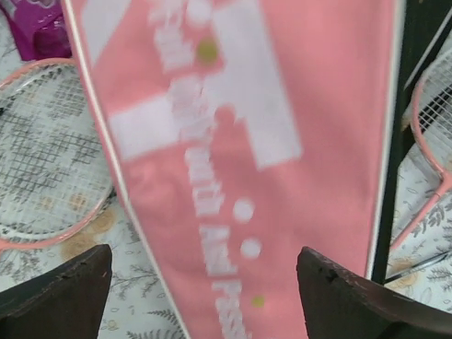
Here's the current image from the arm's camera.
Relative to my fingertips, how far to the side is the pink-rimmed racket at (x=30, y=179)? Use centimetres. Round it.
21 cm to the left.
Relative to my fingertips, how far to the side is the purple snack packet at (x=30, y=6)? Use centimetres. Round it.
21 cm to the left.
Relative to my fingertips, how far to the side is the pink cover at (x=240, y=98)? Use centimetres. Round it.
2 cm to the right.
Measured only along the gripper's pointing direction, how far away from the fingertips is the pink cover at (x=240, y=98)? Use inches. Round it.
That'd be 4 in.
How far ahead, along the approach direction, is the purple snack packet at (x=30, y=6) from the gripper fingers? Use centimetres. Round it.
38 cm along the approach axis.
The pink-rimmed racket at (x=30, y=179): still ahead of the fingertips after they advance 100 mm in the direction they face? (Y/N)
Y.
